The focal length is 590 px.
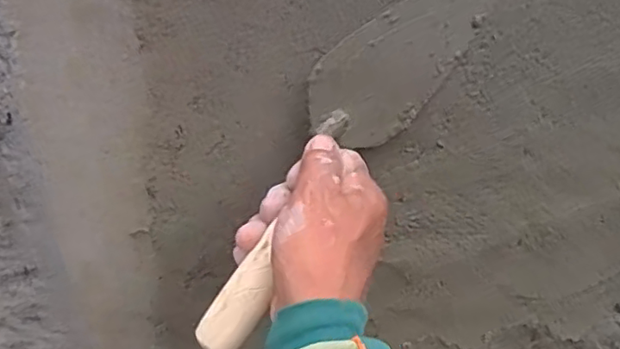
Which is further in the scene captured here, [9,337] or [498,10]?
[9,337]

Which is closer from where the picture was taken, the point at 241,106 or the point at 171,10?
the point at 171,10

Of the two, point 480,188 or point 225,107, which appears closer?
point 225,107

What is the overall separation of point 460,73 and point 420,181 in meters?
0.096

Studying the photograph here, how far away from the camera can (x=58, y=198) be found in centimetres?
44.8

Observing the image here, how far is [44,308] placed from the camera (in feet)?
1.702

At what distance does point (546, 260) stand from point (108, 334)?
15.41 inches

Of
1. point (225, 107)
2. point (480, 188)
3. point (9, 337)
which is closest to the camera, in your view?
point (225, 107)

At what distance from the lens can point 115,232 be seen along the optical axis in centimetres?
46.5

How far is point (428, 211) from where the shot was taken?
1.605 ft

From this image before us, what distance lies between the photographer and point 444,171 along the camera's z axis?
1.541ft

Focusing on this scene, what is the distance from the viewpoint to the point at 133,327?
0.525m

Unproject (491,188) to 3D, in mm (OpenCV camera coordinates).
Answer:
(146, 11, 482)

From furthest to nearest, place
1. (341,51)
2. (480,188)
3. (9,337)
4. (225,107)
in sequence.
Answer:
(9,337)
(480,188)
(225,107)
(341,51)

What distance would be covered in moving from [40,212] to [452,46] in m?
0.332

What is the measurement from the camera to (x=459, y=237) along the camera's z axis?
507mm

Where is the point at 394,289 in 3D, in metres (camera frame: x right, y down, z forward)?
(0.075, 0.102, 0.531)

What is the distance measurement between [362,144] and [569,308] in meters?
0.288

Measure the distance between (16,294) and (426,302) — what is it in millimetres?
360

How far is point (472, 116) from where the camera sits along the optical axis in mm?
440

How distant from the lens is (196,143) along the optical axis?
1.413ft

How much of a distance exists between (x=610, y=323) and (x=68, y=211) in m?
0.511

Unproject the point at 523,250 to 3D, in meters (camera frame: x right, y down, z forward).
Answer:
(0.185, 0.065, 0.518)
